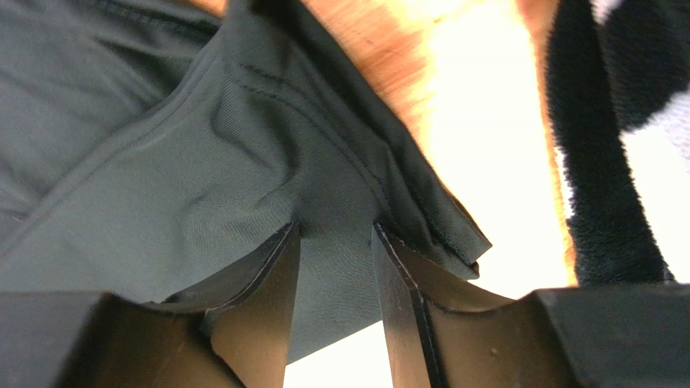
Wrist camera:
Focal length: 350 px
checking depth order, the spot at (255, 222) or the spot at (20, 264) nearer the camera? spot at (255, 222)
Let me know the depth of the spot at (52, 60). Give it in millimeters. 137
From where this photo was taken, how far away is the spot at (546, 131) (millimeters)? 125
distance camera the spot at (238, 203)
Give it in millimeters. 147
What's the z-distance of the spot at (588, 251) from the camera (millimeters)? 135
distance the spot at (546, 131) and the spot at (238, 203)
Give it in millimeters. 123
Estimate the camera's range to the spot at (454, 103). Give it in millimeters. 125
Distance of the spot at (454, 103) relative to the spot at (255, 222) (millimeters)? 94
